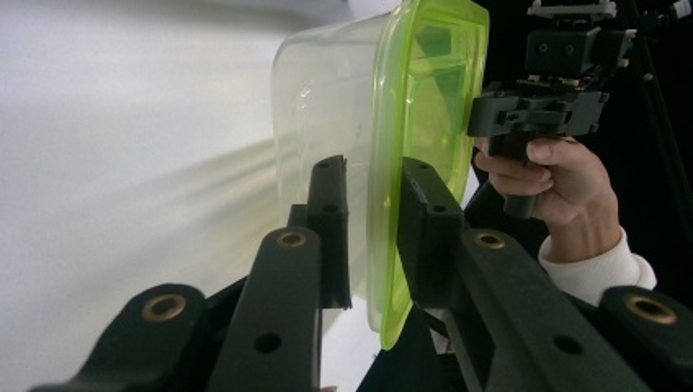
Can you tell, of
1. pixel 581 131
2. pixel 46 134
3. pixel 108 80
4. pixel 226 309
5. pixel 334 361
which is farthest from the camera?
pixel 581 131

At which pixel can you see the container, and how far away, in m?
(384,154), 0.105 m

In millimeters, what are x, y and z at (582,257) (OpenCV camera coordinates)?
(212, 55, 316)

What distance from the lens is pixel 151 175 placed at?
0.144 meters

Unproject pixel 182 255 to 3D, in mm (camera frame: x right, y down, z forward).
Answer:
(-67, 24, 145)

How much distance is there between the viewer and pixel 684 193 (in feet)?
3.231

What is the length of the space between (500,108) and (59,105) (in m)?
0.214

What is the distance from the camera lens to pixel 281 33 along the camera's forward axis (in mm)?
251

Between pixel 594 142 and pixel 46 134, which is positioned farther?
pixel 594 142

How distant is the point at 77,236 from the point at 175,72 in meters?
0.089

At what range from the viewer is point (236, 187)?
0.585 ft

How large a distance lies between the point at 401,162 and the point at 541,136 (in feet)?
0.601

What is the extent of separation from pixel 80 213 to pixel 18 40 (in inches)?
2.48

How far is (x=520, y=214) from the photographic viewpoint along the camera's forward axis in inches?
11.58

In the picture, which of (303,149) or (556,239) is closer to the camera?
(303,149)

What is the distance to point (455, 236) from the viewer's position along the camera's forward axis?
0.273 feet

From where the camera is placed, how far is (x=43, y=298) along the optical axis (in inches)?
4.16

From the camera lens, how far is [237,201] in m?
0.176
